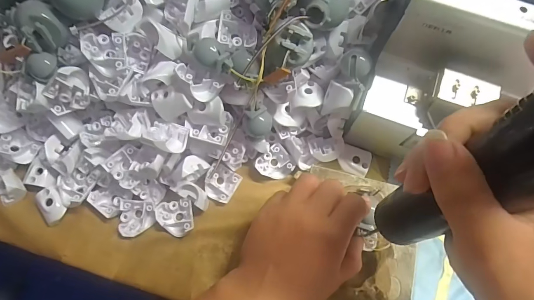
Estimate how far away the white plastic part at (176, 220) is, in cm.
30.0
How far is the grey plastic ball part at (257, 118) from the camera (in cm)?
27.0
